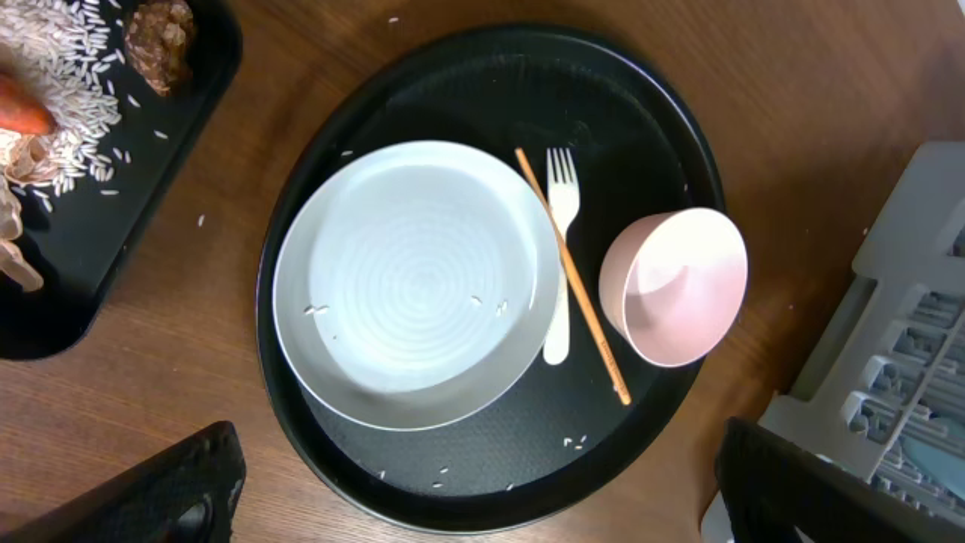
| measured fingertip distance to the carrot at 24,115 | 262 mm |
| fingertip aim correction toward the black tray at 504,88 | right 12 mm, up 40 mm |
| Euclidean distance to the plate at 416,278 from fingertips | 234 mm |
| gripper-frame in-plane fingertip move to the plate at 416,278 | left 45 mm, down 73 mm |
